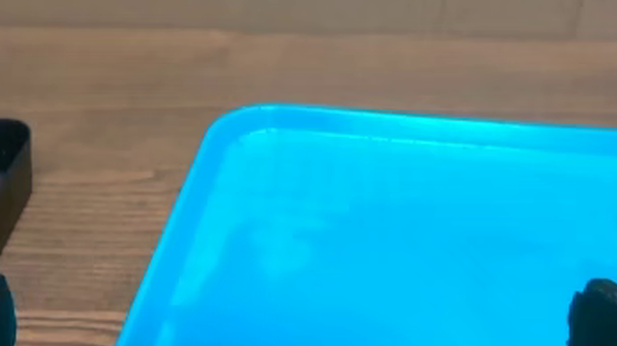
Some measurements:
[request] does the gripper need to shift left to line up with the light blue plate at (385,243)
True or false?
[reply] False.
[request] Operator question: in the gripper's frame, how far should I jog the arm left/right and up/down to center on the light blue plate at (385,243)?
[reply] 5.4 cm right, then 15.4 cm down.
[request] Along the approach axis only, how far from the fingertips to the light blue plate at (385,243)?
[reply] About 19.9 cm.
